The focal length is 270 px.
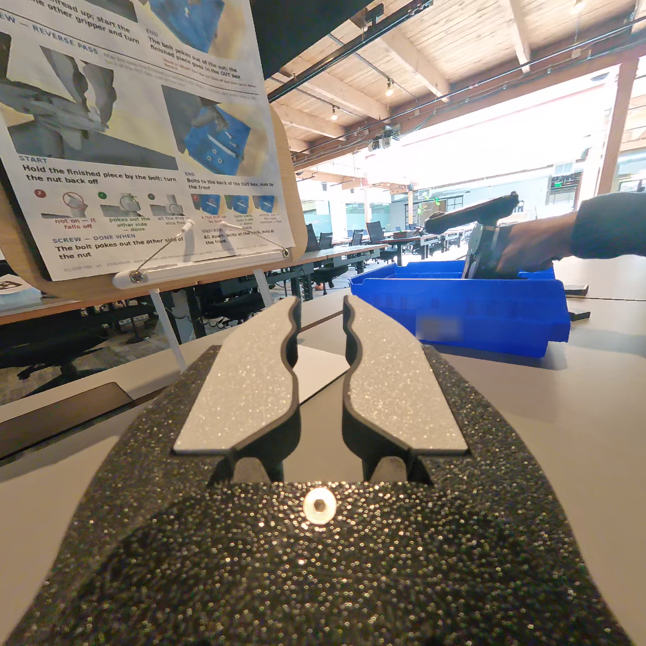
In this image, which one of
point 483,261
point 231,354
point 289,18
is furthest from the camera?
point 289,18

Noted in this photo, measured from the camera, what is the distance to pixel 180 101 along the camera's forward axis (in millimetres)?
302

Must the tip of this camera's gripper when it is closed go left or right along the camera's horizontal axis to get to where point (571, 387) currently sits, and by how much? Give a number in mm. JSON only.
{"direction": "right", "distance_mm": 259}

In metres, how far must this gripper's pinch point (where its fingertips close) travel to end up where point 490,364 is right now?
0.298

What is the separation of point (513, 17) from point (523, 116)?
192.2 cm

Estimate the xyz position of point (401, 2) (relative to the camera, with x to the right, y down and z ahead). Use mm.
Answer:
(897, -3640, 3082)

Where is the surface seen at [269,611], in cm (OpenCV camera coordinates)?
(-0.8, 4.0, 3.8)

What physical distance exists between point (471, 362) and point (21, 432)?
0.538 m

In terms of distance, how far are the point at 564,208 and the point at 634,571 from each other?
6.792 m

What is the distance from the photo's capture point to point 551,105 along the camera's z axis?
177.43 inches

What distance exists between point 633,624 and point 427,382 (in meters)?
0.163

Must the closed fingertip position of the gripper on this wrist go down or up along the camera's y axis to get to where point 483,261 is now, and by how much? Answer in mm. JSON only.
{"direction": "up", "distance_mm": 85}

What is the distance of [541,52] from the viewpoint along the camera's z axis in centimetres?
427.0

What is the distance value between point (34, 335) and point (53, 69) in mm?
1779

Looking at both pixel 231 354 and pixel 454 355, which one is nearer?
pixel 231 354

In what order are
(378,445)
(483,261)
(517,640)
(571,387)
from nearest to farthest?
(517,640) < (378,445) < (571,387) < (483,261)

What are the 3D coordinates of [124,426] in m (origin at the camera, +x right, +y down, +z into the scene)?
(-0.216, 0.113, 0.296)

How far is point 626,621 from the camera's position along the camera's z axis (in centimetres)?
12.1

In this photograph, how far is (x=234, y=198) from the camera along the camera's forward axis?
35.4 cm

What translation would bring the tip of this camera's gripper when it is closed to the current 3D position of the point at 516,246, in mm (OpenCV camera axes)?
(282, -99, 252)

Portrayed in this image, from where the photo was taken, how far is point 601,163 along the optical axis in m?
4.208

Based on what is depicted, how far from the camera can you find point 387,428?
0.218ft

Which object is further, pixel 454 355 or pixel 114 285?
pixel 454 355

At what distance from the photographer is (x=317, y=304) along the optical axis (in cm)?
73.4

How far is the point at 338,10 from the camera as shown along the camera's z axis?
6.344 feet

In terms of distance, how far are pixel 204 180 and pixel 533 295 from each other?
413 mm
